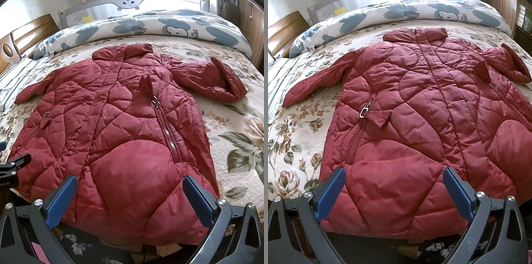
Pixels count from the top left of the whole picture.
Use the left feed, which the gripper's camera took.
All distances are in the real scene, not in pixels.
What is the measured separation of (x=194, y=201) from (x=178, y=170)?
98mm

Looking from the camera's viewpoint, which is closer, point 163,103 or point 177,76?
point 163,103

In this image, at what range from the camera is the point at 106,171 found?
7.10 inches

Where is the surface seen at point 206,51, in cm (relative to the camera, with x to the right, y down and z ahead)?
(41.2, -45.2, 50.0)

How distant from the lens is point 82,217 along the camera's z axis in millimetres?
154

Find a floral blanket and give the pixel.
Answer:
[248,132]

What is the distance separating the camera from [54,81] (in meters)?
0.367

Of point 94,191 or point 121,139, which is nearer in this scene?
point 94,191

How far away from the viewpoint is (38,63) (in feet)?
2.365

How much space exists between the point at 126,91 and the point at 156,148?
6.91 inches

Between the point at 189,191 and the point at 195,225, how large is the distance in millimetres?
76

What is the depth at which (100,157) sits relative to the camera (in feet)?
0.698

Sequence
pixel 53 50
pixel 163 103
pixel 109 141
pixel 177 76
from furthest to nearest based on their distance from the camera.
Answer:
pixel 53 50
pixel 177 76
pixel 163 103
pixel 109 141

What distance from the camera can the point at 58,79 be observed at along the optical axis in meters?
0.365

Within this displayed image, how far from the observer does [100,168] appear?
189 millimetres

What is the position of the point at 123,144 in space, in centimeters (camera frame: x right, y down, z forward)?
(-1.4, 2.1, 21.9)

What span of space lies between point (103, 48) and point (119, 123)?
0.448m

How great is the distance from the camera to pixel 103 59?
0.446 metres
